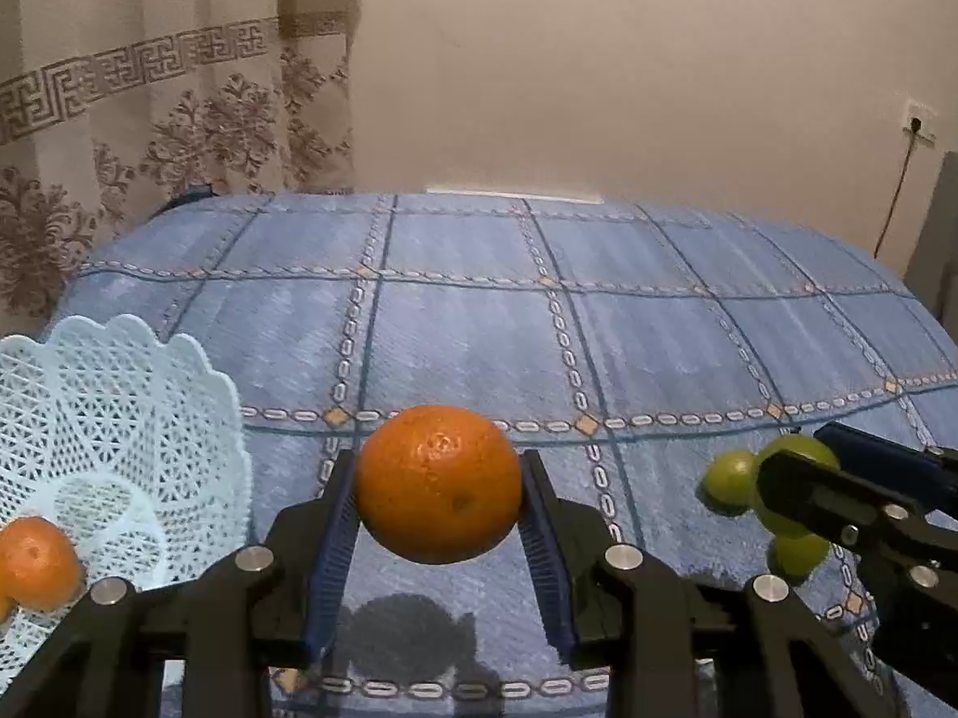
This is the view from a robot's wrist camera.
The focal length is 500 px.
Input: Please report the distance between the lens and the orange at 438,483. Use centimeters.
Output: Approximately 9.8 cm.
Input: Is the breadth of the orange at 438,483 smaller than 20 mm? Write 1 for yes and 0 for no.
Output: 0
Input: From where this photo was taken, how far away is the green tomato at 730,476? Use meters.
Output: I'd estimate 0.196 m.
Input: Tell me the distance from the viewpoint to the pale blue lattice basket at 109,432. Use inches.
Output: Around 8.2 in.
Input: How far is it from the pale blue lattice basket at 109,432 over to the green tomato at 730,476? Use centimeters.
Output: About 30.0 cm, straight-line.
